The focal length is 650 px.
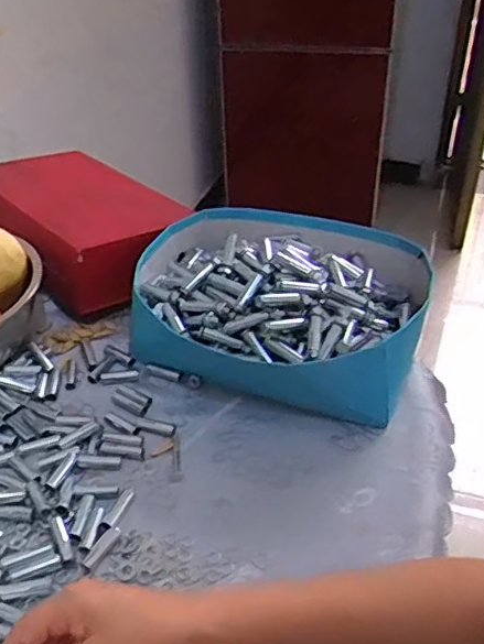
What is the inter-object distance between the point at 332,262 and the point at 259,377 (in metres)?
0.187

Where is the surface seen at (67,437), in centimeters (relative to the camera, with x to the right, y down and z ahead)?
(-16.4, 10.9, 59.8)

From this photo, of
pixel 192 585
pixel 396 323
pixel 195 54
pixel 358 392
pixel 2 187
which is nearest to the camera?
pixel 192 585

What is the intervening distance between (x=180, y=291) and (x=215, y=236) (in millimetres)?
169

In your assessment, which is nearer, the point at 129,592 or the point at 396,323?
the point at 129,592

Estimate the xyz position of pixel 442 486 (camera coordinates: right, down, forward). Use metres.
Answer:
(0.175, 0.144, 0.570)

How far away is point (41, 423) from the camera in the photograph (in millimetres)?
624

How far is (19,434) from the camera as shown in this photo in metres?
0.614

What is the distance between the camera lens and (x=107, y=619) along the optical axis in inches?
14.56

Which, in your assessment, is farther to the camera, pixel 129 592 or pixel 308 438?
pixel 308 438

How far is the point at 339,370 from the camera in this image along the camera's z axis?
0.573 m

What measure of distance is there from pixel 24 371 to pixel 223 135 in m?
1.969

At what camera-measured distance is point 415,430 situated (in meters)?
0.622

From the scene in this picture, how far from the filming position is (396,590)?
395mm

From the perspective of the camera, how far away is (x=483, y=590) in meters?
0.400

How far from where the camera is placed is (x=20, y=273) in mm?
692

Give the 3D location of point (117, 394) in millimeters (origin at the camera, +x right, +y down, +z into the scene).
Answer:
(-127, 74, 652)

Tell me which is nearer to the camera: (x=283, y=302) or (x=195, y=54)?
(x=283, y=302)

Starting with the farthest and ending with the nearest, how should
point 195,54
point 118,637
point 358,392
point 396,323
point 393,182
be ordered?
point 393,182 → point 195,54 → point 396,323 → point 358,392 → point 118,637

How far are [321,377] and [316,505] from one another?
0.370 feet

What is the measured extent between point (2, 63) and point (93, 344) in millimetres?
818

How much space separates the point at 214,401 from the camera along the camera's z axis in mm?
652

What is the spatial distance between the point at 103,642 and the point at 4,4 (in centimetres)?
122.9
